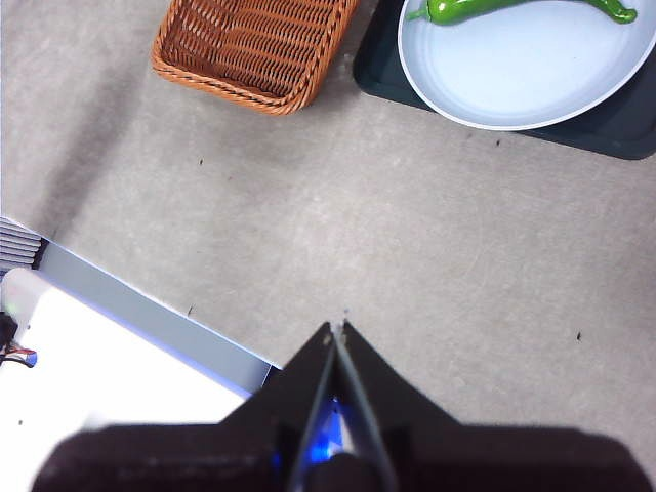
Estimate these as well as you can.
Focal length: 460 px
1. What distance is the spot at (563,27) from the camera at? Reply in plain English.
Roughly 0.382 m.
2. What's the camera's distance to the spot at (175,362)? Reply in plain English.
The camera is 0.524 m from the spot at (175,362).
3. How far back from the spot at (321,375) is the spot at (459,235) along the optical axis? Reply in plain English.
Looks like 0.289 m.
4. the depth at the spot at (353,383)? Reply in plain English.
0.096 m or so.
5. Tell me the distance between the camera and the spot at (363,94). Reply in plain English.
0.443 m, roughly.
6. does the spot at (9,292) exceed 0.46 m in distance from the camera
True or false?
True
7. Estimate how far the spot at (459,235) lies from the spot at (563,27) in the physical scene. Reply in plain English.
Just about 0.191 m.
